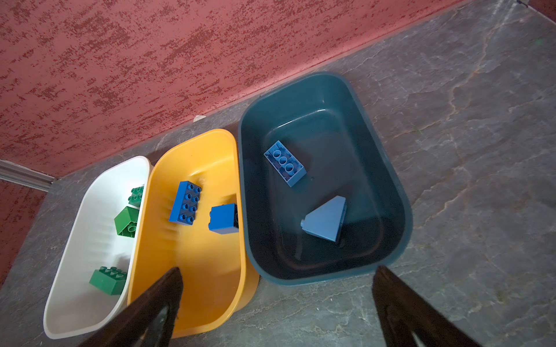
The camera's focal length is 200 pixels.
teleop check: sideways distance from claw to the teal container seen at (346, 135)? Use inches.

Best guess: 4.3 inches right.

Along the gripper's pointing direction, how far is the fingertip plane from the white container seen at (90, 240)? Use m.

The white container seen at (90, 240) is 0.199 meters ahead.

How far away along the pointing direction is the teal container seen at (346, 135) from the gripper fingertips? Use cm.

The teal container seen at (346, 135): 21.4 centimeters.

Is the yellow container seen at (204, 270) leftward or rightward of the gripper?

Going by the photo, left.

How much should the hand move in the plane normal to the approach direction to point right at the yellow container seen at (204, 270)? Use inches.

The alignment correction needed for the yellow container seen at (204, 270) in the gripper's frame is 3.9 inches left and 6.5 inches down.

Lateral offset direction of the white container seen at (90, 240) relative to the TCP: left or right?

left

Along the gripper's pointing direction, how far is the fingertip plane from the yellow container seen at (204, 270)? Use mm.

130 millimeters more.

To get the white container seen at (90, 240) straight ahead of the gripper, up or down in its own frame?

To aim directly at the white container seen at (90, 240), the end effector must shift, in its own frame, down.

